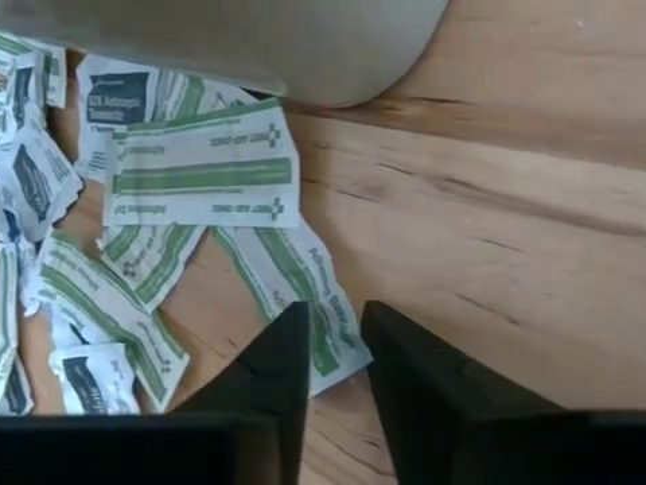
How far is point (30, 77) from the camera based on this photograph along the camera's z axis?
19.9 centimetres

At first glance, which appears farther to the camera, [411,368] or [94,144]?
[94,144]

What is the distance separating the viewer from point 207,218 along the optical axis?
5.36 inches

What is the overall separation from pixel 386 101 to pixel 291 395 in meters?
0.07

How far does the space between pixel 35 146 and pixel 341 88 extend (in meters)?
0.17

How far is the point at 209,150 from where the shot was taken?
13.3 centimetres

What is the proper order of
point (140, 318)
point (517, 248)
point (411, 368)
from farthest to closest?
point (140, 318), point (517, 248), point (411, 368)

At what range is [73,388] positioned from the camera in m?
0.18

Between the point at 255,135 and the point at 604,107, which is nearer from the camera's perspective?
the point at 604,107

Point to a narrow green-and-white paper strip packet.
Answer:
(300, 297)

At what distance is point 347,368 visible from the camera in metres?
0.11

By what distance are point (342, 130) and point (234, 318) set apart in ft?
0.22

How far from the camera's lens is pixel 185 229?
5.67 inches

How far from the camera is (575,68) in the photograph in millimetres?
87

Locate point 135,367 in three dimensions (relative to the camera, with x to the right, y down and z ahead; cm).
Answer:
(-7.1, 4.7, 16.1)

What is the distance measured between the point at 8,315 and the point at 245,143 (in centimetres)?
18.5

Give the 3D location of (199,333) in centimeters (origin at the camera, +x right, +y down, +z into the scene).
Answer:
(-4.2, 3.1, 14.6)

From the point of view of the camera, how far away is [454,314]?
0.333 ft
